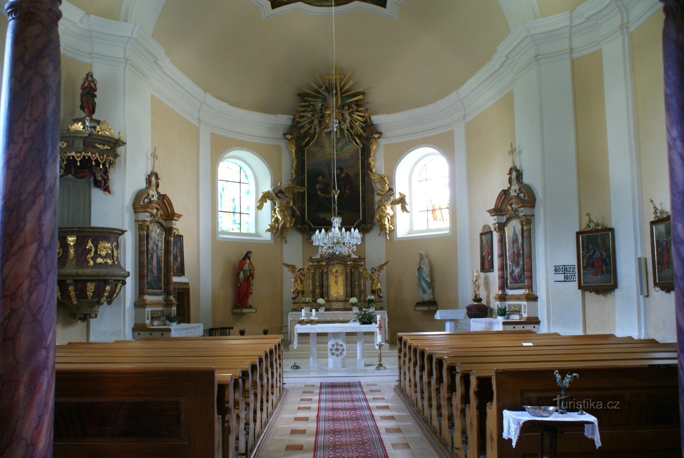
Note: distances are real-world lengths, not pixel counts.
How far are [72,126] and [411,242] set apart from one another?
9349 mm

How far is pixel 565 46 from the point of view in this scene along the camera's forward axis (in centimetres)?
1085

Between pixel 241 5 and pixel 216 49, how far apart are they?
1.24 meters

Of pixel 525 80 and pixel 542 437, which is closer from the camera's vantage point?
pixel 542 437

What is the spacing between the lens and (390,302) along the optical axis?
1583 centimetres

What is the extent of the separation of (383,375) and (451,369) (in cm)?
477

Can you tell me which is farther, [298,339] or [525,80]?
[298,339]

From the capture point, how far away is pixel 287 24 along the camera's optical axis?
578 inches

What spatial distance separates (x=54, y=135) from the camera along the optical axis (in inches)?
142

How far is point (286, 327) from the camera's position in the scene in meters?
15.7

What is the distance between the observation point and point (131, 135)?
418 inches

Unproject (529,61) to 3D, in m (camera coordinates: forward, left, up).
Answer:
(11.36, -3.76, 3.35)

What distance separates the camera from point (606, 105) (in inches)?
399

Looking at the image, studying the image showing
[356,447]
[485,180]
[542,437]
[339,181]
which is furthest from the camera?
[339,181]

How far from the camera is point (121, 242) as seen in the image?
10.2 m

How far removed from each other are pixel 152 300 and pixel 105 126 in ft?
11.0

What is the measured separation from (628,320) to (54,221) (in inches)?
352

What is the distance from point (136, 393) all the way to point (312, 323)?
7.64 meters

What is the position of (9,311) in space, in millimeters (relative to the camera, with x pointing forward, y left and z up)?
(3309, 1942, -480)

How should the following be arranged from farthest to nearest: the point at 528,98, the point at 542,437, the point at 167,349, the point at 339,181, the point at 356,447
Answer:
1. the point at 339,181
2. the point at 528,98
3. the point at 167,349
4. the point at 356,447
5. the point at 542,437

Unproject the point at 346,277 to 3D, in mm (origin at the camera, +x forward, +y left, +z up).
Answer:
(15344, -125, -1309)

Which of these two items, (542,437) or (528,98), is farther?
(528,98)

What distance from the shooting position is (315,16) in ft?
48.3
